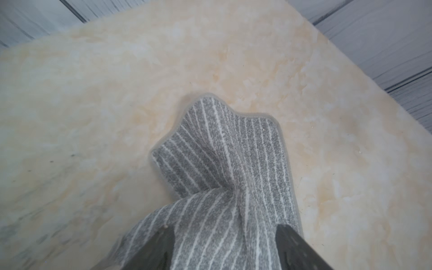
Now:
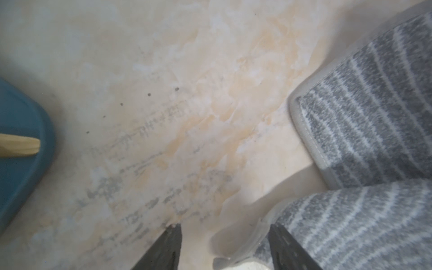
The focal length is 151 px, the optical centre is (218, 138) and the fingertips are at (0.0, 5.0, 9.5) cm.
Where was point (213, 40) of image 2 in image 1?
[101, 122]
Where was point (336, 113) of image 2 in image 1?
[178, 155]
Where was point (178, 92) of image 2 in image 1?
[74, 157]
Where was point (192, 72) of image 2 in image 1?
[85, 143]
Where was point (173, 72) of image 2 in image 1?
[71, 145]
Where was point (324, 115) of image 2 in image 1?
[167, 158]
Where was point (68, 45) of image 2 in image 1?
out of view
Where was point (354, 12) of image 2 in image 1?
[190, 98]
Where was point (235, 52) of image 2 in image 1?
[115, 128]
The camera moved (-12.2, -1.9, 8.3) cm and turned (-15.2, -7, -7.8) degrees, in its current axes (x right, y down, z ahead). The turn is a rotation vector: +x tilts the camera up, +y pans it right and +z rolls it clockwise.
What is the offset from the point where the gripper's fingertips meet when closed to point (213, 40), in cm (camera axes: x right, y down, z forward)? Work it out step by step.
Same point in image 1: (101, 122)
Lens distortion: small
Corrected for the turn = (101, 122) rotated by (15.2, 7, 7.8) degrees = (126, 68)
Disparity in x = 126 - 213 = -87 px
Pixels from centre = 126 - 218 = -92 px
Depth = (focal length * move right - pixels from centre * move ahead) / disparity = (151 * (-12.2) - (-92) * 8.3) / (-87) = (-1842.2 - (-763.6)) / (-87) = -1078.6 / (-87) = 12.4 cm
Right of the camera ~ -0.4 cm
Down from the camera ~ -7.6 cm
From the fingertips = (right, down, depth) - fingertips = (-0.4, -7.6, 12.4) - (0.0, 5.0, 9.5) = (-0.4, -12.6, 2.9) cm
Between the fingers? no
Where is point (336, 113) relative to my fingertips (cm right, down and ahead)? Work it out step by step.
Same point in image 1: (178, 155)
Lens distortion: small
Corrected for the turn = (178, 155) rotated by (15.2, 7, 7.8) degrees = (198, 111)
Disparity in x = 198 - 336 = -138 px
Pixels from centre = 198 - 218 = -20 px
Depth = (focal length * move right - pixels from centre * move ahead) / disparity = (151 * (-12.2) - (-20) * 8.3) / (-138) = (-1842.2 - (-166)) / (-138) = -1676.2 / (-138) = 12.1 cm
Right of the camera = (x - centre x) * depth / focal length = (336 - 218) * 12.1 / 151 = 9.5 cm
Down from the camera = (y - centre y) * depth / focal length = (113 - 138) * 12.1 / 151 = -2.0 cm
From the fingertips = (right, down, depth) - fingertips = (9.5, -2.0, 12.1) - (0.0, 5.0, 9.5) = (9.5, -7.0, 2.6) cm
Between the fingers? no
